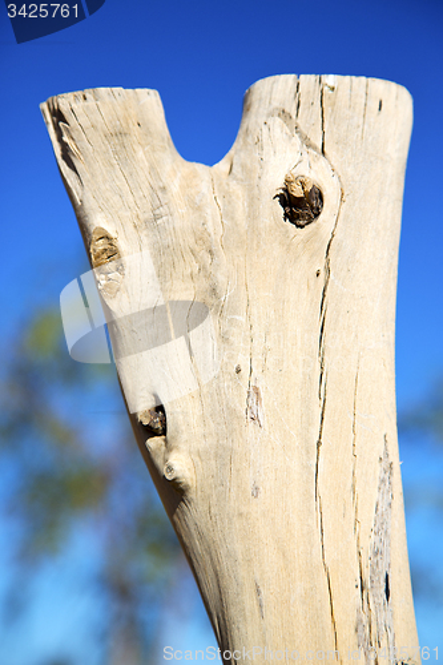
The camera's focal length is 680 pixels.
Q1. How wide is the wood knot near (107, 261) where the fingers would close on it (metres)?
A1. It measures about 0.014 metres.

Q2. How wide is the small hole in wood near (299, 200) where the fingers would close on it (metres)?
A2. It measures about 0.027 metres.

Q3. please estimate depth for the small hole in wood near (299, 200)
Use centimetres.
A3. Roughly 33.9 centimetres.

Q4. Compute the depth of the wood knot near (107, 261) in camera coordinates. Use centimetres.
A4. Around 34.3 centimetres.

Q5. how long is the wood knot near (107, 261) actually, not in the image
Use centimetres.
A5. About 3.6 centimetres.

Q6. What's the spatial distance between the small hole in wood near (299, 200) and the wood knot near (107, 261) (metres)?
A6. Around 0.102 metres.

